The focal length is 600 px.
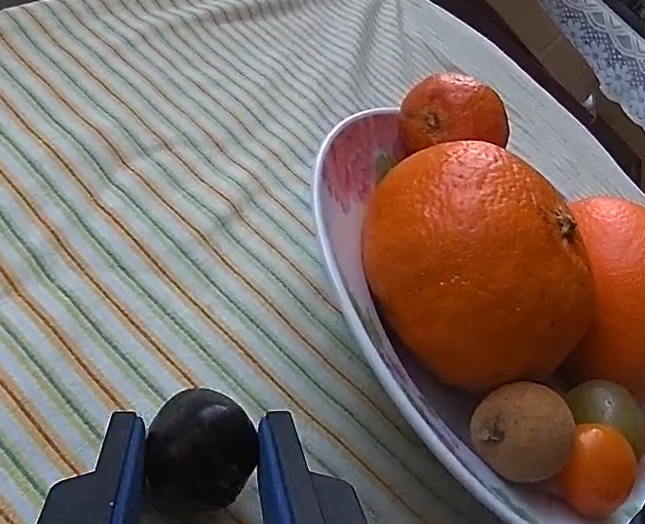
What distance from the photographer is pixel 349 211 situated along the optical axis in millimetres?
178

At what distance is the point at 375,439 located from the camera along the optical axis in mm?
160

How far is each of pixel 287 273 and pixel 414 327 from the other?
0.157ft

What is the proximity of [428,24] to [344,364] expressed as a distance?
1.062ft

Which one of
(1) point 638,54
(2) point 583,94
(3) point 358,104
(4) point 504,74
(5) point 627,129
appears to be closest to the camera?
(3) point 358,104

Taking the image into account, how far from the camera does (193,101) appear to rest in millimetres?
217

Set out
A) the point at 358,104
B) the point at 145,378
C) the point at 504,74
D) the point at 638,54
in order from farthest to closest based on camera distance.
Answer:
1. the point at 638,54
2. the point at 504,74
3. the point at 358,104
4. the point at 145,378

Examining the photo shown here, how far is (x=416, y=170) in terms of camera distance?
162 mm

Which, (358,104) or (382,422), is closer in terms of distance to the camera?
(382,422)

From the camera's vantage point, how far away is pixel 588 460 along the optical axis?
0.463 feet

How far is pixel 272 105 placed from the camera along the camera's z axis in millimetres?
242

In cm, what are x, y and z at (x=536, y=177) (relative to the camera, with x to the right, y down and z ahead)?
(6.2, -2.4, 16.2)

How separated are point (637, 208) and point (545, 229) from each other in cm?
7.5

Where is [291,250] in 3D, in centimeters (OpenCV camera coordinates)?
(-1.0, -0.4, 19.2)

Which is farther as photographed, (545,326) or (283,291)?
(283,291)

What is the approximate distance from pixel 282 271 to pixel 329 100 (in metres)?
0.115

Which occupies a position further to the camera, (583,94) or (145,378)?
(583,94)

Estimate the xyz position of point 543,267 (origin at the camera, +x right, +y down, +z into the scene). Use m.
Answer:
(0.057, 0.001, 0.146)

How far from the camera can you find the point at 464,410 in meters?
0.163

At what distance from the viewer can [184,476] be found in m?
0.110

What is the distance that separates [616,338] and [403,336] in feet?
0.257

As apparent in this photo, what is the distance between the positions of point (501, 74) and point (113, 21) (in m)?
0.296

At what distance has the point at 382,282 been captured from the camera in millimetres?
159
